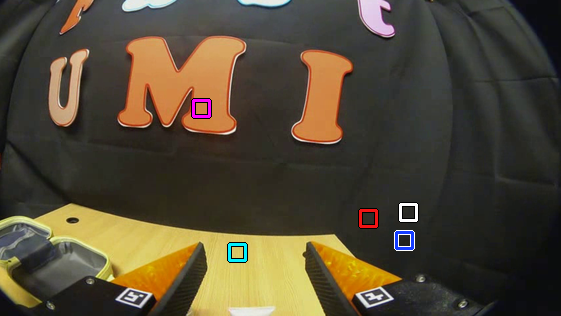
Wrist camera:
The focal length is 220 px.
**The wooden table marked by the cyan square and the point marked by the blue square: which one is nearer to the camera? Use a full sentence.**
Comparing how far the wooden table marked by the cyan square and the point marked by the blue square are from the camera, the nearer is the wooden table marked by the cyan square.

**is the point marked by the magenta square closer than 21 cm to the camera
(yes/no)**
no

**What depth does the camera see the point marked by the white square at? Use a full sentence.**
The image puts the point marked by the white square at a depth of 67.5 cm.

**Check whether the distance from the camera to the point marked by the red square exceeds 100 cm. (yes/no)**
no

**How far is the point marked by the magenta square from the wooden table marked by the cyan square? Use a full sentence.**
The segment joining the point marked by the magenta square and the wooden table marked by the cyan square has a length of 46.0 cm.

